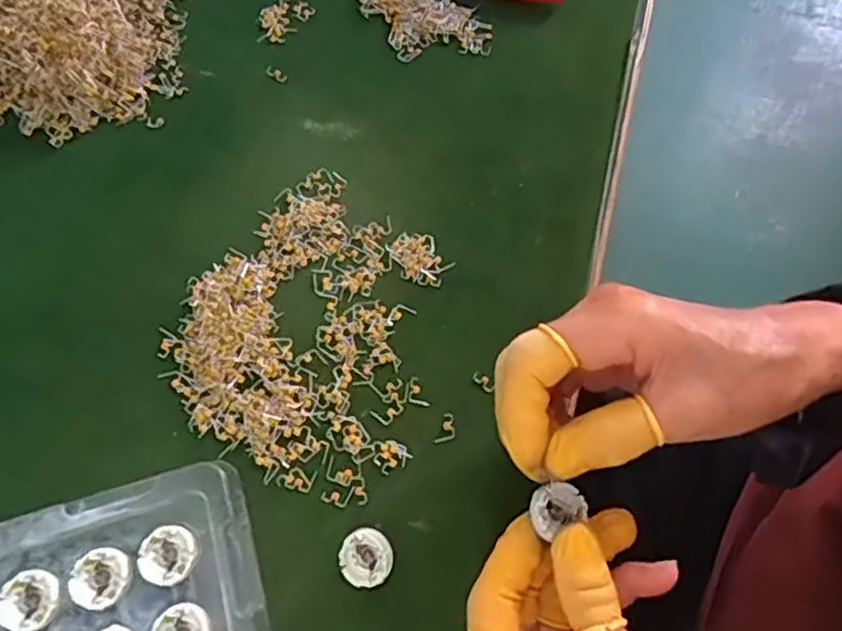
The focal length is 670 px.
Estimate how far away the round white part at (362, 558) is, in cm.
29.4
